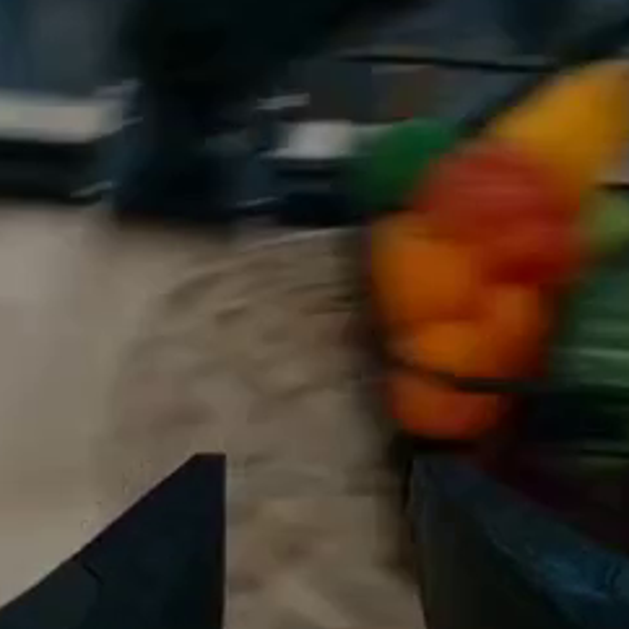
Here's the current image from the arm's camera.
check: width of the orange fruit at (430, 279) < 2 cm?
no
